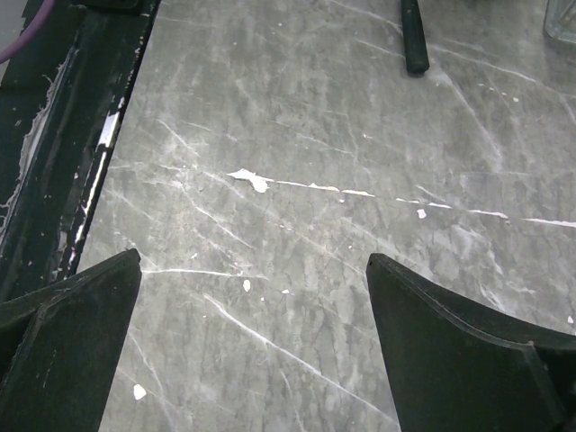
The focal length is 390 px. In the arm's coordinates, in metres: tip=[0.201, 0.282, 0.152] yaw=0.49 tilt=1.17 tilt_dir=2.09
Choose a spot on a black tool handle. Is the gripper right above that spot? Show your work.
Black tool handle: pixel (417, 56)
Where the gripper would land: (271, 296)
Gap right in the picture ≈ 0.122 m
Gap up in the picture ≈ 0.192 m
Picture right, in the arm's axes = (cos(yaw), sin(yaw)) = (cos(0.49), sin(0.49)) = (0.882, 0.471)
Picture up, in the arm's axes = (-sin(yaw), cos(yaw)) = (-0.471, 0.882)
Move = gap right × picture right + gap up × picture up = 0.122 × (0.882, 0.471) + 0.192 × (-0.471, 0.882) = (0.017, 0.227) m
Target = tip + move = (0.201, 0.282) + (0.017, 0.227) = (0.218, 0.509) m
Length of the move = √(0.017² + 0.227²) = 0.228 m
Lined up (within 0.02 m)? 0.228 ≥ 0.02, so no
